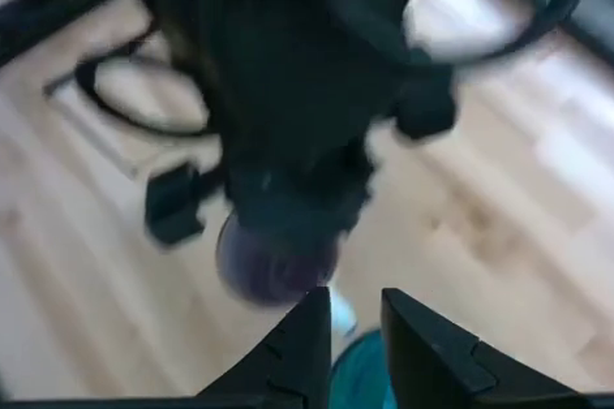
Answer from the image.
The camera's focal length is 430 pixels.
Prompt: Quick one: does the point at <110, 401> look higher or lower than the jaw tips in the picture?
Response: lower

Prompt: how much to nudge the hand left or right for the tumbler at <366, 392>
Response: 24 mm to the right

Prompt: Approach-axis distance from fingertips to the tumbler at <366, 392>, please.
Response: 194 mm

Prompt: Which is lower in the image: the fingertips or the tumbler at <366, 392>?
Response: the tumbler at <366, 392>

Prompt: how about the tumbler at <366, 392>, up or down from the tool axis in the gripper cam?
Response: down

